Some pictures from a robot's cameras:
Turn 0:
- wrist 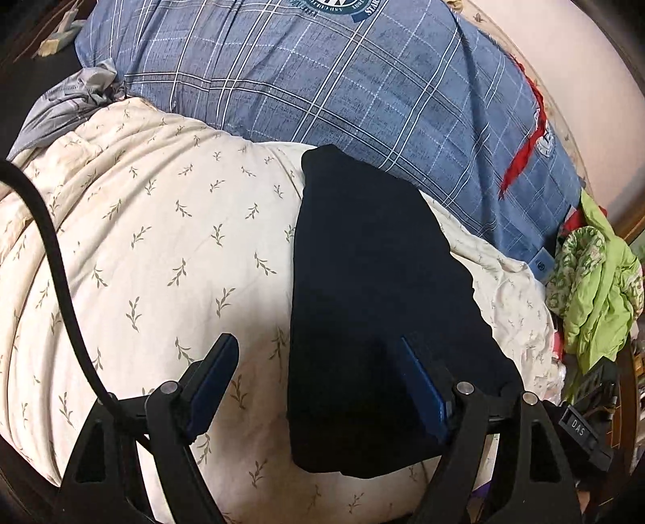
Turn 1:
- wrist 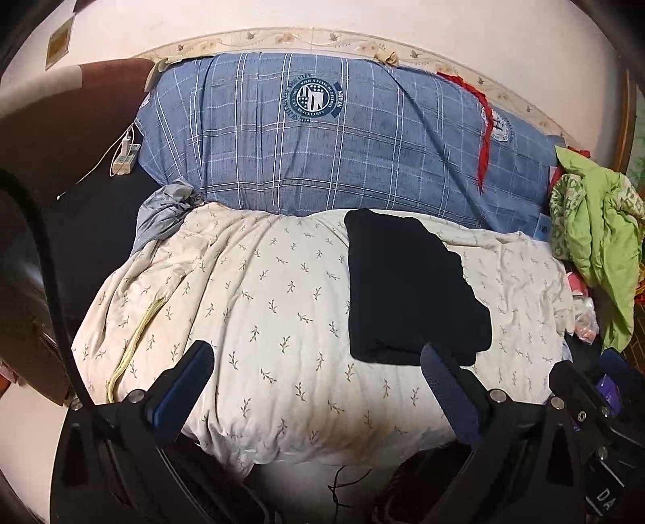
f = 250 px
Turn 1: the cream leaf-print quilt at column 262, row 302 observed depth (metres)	0.40
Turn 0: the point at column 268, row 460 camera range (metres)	0.15
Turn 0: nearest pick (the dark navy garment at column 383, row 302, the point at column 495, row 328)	dark navy garment at column 383, row 302
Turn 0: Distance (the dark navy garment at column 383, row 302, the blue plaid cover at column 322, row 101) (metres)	0.34
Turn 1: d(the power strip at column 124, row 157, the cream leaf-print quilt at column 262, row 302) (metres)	0.63
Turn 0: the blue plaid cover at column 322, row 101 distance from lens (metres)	0.34
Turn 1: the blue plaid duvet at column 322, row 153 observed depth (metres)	0.60
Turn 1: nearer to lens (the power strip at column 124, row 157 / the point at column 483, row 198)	power strip at column 124, row 157
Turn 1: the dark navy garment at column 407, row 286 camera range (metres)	0.37
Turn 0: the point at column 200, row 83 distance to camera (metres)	0.29
